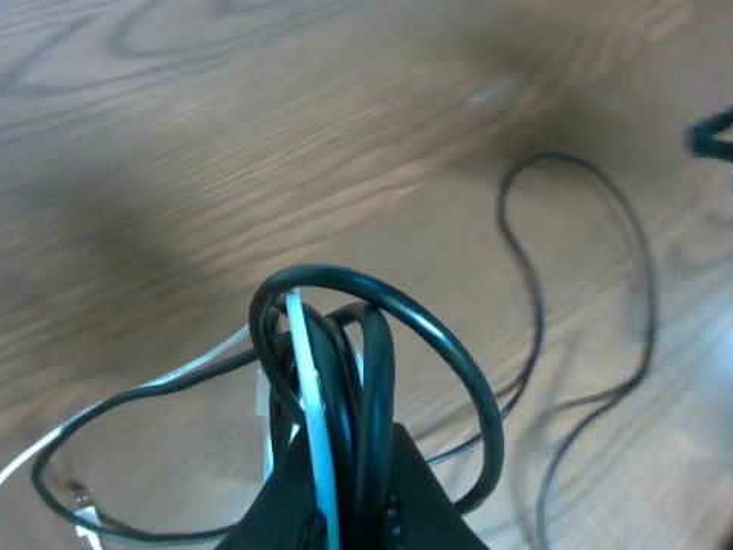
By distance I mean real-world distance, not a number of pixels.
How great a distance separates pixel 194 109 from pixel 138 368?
0.218 metres

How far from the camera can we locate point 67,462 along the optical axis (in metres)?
0.303

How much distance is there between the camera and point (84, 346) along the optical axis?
32.8cm

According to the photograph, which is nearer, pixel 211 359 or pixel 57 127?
pixel 211 359

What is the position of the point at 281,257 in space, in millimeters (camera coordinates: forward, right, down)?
(383, -66, -14)

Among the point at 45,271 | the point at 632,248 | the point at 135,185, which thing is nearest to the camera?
the point at 45,271

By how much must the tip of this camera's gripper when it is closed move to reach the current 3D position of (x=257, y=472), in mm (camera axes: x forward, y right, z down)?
(231, -70, 97)

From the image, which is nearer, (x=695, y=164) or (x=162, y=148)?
(x=162, y=148)

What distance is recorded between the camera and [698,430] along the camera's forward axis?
1.361 feet

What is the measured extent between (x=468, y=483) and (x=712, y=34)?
2.044ft

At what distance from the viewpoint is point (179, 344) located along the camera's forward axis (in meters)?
0.343

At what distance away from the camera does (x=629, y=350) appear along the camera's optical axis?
427 millimetres

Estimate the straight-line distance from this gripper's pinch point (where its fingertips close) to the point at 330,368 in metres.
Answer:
0.024

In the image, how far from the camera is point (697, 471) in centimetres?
40.2

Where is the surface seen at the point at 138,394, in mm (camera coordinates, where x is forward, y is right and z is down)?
(326, -153, 80)

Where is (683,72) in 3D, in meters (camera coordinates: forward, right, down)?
(0.576, 0.365, -0.233)

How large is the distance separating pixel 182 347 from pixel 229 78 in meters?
0.239

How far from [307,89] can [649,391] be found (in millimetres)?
393

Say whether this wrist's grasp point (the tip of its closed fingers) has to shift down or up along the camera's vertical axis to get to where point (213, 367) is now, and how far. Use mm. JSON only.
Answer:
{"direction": "down", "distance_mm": 31}

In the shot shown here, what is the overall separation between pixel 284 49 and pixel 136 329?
0.284m

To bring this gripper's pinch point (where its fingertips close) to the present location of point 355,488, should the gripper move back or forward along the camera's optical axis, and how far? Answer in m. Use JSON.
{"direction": "back", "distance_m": 0.024}

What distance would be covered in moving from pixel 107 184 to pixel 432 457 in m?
0.317

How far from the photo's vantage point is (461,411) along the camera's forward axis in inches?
14.71

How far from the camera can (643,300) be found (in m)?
0.449

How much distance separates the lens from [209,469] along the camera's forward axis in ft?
1.051

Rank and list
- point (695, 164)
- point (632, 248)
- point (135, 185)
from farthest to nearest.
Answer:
point (695, 164) → point (632, 248) → point (135, 185)

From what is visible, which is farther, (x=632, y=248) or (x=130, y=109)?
(x=632, y=248)
